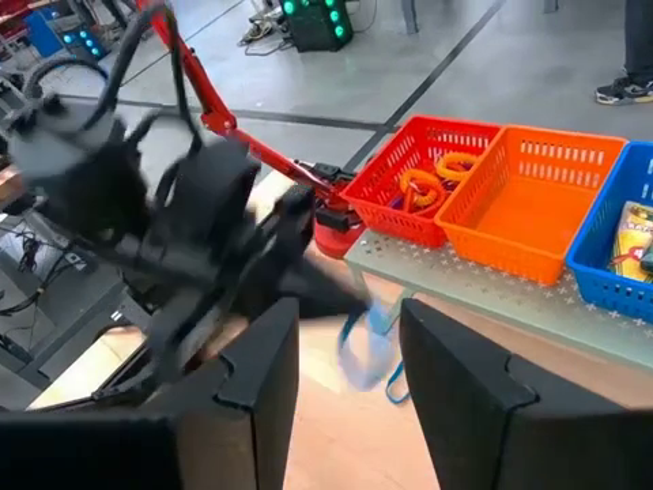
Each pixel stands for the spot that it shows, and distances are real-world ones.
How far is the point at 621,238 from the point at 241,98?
3.570 meters

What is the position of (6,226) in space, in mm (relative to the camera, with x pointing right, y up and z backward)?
(-1975, 113, -2637)

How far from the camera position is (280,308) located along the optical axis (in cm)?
9.8

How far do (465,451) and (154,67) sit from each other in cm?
556.7

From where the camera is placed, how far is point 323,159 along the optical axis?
2.541m

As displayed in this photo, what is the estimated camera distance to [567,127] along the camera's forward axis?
6.794 feet

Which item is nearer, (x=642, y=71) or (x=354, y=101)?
(x=642, y=71)

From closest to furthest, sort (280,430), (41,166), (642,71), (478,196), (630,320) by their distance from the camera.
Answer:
(280,430) < (41,166) < (630,320) < (478,196) < (642,71)

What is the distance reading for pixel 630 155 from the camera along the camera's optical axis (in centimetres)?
38.4

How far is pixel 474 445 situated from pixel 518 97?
2.626 meters

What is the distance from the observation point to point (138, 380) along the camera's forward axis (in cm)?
62.4

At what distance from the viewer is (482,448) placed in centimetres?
6.8

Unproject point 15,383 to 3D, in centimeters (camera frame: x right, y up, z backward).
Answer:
(-135.4, -60.2, -186.6)

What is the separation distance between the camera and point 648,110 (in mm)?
1972

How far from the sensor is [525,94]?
2358 mm

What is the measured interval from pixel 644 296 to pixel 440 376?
0.996 ft

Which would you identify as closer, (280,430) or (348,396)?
(280,430)
